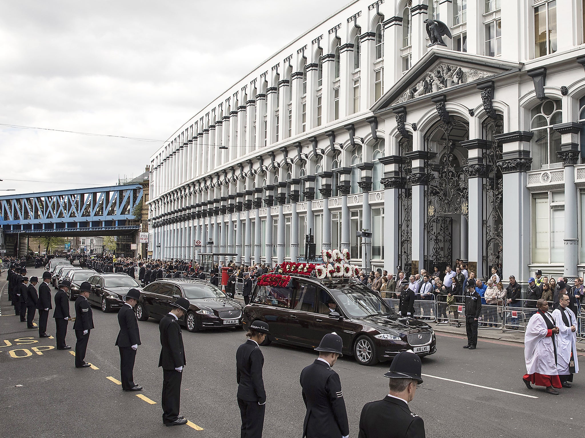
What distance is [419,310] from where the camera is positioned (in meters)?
19.2

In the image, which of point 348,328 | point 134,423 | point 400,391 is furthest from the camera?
point 348,328

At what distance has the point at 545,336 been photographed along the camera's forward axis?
29.6 feet

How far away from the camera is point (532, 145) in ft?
69.9

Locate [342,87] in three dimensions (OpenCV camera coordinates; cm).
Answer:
(314, -818, 3262)

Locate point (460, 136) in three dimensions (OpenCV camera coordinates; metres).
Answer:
(8.75, -4.30, 27.28)

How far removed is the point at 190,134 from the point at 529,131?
5052 centimetres

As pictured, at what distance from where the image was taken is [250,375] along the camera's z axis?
5.41 m

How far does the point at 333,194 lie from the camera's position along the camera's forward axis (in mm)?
34156

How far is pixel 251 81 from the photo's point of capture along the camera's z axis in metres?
46.8

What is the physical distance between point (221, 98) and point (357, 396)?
49557 mm

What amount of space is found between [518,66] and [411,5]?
8.74m

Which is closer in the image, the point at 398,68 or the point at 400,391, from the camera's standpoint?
the point at 400,391

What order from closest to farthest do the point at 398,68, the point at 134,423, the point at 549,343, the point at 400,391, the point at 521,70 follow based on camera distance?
the point at 400,391, the point at 134,423, the point at 549,343, the point at 521,70, the point at 398,68

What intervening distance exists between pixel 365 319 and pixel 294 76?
30373 mm

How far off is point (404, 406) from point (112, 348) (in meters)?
11.1

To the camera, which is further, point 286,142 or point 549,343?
point 286,142

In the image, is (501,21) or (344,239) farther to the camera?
(344,239)

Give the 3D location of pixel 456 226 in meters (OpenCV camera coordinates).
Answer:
(8.70, 0.42, 27.78)

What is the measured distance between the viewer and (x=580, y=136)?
1983cm

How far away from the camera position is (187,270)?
42.2 m

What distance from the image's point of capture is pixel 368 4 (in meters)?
30.8

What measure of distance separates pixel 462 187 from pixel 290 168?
1726cm
